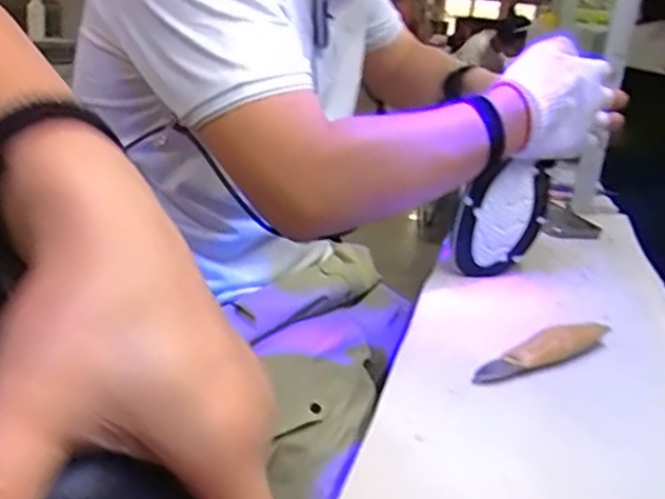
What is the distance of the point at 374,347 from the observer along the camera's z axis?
0.88 metres

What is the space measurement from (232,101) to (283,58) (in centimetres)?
6.5

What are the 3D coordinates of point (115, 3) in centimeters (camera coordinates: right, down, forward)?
(-21.0, -23.7, 65.1)

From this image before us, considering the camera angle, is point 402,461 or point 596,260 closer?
point 402,461

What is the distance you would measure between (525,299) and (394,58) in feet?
1.65

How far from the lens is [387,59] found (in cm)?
106.3

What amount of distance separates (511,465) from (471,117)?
350 millimetres

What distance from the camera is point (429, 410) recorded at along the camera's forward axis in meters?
0.47

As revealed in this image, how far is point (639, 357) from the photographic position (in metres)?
0.61

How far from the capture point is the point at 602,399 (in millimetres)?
522

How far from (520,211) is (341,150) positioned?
259 mm

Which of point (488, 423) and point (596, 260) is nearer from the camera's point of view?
point (488, 423)

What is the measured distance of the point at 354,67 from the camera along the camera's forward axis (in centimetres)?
91.2

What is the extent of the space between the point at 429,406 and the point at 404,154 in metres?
0.24

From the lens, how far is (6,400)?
17.8 centimetres

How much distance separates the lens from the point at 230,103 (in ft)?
1.94

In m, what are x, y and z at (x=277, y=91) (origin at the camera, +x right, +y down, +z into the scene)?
(-0.049, -0.140, 0.596)

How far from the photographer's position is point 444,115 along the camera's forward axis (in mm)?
646

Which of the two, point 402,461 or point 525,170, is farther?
point 525,170

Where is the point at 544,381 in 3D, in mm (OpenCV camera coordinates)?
(166, 104, 528)

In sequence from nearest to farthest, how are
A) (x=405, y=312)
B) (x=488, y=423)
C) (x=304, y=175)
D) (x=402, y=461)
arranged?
1. (x=402, y=461)
2. (x=488, y=423)
3. (x=304, y=175)
4. (x=405, y=312)

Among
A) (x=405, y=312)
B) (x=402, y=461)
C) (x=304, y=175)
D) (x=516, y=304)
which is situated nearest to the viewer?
(x=402, y=461)

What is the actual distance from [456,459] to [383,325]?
51.2cm
